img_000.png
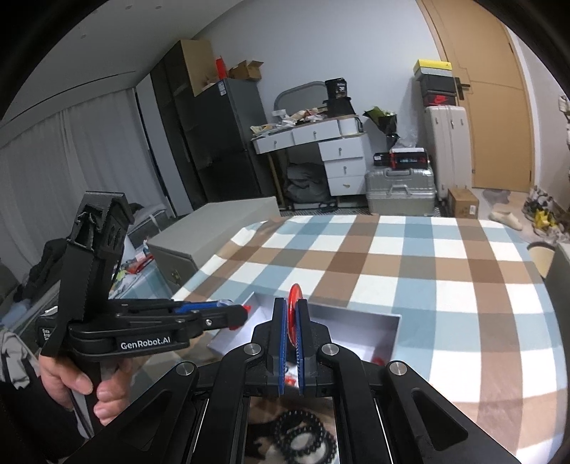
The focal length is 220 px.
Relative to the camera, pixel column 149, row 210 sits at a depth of 1571 mm.
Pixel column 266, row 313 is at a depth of 287 mm.
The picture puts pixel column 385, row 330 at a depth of 201 mm.
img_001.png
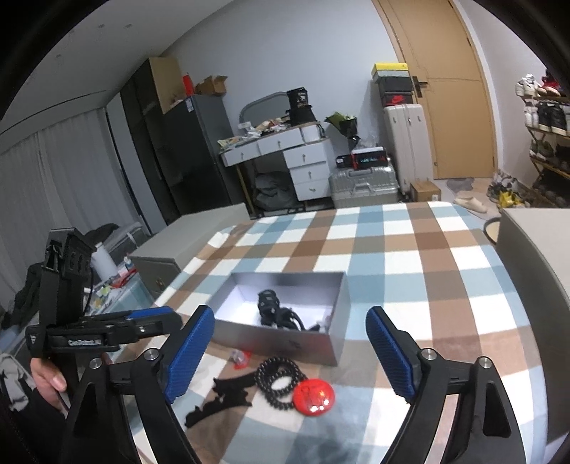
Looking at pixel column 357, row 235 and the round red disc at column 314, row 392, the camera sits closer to the round red disc at column 314, row 392.
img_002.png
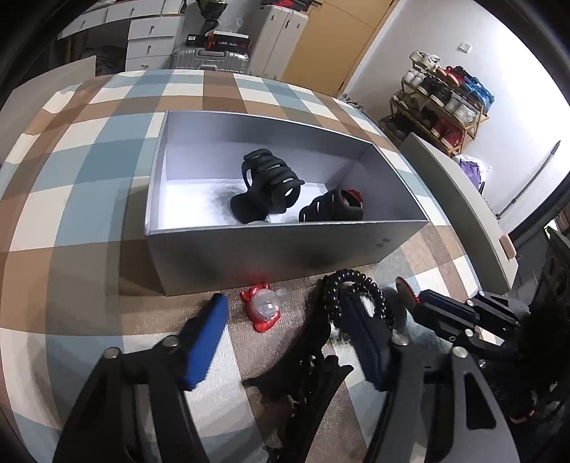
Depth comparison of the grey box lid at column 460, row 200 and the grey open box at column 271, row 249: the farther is the grey box lid.
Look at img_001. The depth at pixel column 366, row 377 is 194 mm.
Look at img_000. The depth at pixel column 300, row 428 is 157 mm.
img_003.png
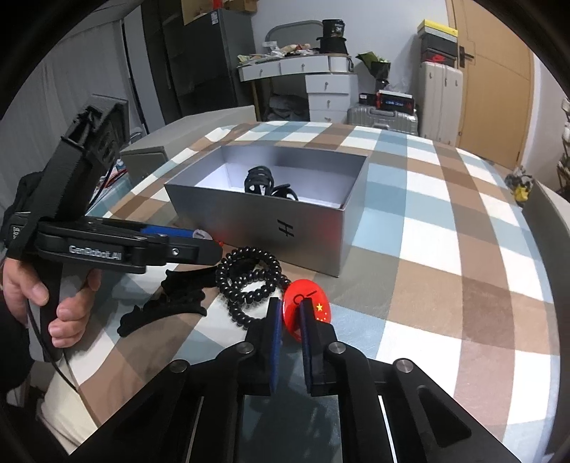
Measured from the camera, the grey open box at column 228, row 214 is 174 mm away.
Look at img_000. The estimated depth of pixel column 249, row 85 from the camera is 1778 mm.
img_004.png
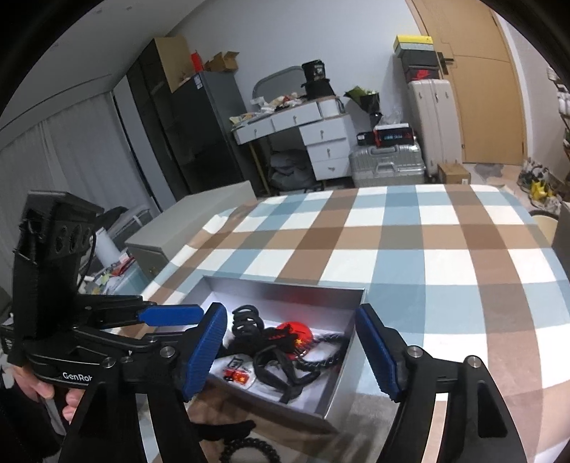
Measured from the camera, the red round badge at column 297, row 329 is 199 mm away.
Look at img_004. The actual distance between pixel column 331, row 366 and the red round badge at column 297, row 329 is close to 52 mm.
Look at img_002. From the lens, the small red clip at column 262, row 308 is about 117 mm away.
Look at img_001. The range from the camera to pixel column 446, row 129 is 1442 mm.
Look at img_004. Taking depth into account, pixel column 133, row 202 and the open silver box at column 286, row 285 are 3480 mm apart.
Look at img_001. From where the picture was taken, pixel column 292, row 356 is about 233 mm away.
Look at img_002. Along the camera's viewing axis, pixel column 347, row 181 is 214 mm out.
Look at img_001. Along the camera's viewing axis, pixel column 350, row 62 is 1403 mm out.
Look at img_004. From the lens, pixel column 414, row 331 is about 159 mm away.
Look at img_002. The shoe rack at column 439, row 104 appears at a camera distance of 918 mm.
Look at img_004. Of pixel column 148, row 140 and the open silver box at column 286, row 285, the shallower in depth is the open silver box at column 286, row 285.
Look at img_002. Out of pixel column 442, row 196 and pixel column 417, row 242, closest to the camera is pixel column 417, row 242.
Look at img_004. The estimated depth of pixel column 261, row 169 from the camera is 2069 mm.
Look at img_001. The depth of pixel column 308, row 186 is 1789 mm.
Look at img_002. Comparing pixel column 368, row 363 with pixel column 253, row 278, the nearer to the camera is pixel column 368, row 363.
